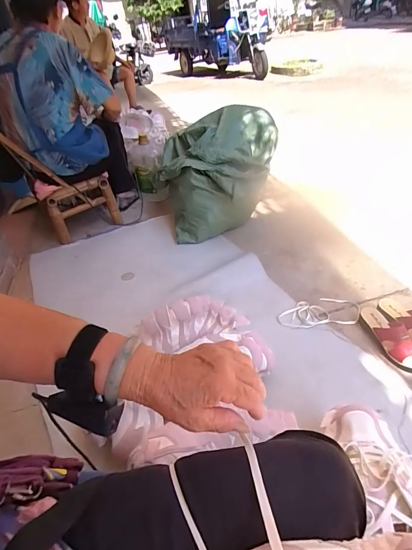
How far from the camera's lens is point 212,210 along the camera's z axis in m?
1.26

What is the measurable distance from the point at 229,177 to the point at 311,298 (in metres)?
0.53

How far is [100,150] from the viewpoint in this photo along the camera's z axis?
1275mm

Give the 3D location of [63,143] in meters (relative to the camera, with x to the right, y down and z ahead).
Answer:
(-0.537, -0.498, 1.217)

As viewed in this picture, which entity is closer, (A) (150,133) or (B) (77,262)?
(B) (77,262)

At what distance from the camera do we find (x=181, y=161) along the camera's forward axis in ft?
4.15

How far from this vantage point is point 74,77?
113.5 centimetres

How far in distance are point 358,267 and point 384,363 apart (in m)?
0.43

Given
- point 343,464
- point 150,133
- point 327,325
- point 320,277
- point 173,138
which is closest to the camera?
point 343,464

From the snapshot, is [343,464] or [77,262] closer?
[343,464]

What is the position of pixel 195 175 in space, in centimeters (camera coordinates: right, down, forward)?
(-3.8, -38.3, 121.8)

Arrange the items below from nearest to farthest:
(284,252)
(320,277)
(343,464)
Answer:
(343,464), (320,277), (284,252)

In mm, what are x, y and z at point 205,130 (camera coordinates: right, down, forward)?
(0, -616, 1348)

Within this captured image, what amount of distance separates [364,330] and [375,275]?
277mm

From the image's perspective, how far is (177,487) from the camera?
0.33m

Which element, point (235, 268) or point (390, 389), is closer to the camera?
point (390, 389)

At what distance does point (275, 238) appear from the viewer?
1.34 metres

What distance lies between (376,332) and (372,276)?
301 mm

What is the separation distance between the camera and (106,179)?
4.552 ft

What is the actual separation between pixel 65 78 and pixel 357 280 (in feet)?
4.13

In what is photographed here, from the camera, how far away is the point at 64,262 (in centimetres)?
134.2

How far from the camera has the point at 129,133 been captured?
1615 millimetres

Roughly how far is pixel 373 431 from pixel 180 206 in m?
1.06
